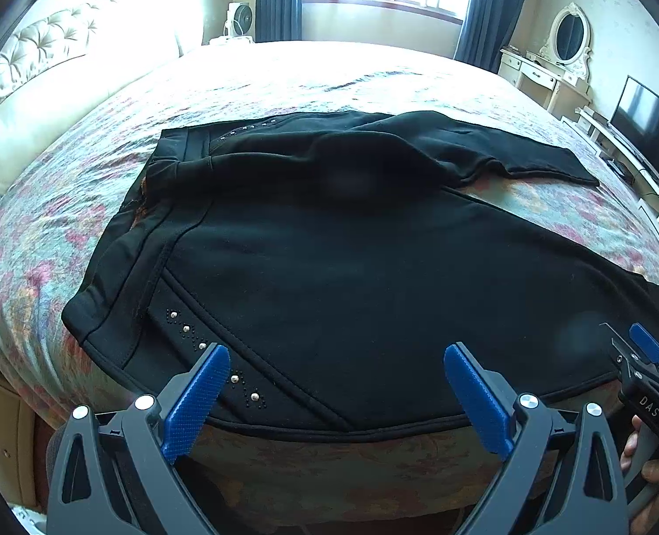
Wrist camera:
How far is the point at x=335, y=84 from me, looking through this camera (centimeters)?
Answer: About 58.9 cm
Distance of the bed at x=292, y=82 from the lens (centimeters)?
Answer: About 59.7 cm
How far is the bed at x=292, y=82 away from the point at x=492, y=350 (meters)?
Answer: About 0.739 m
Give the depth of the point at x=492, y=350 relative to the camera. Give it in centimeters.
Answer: About 19.9 cm
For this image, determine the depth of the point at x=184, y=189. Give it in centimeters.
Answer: About 29.5 cm
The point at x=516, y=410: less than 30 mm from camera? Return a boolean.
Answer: False
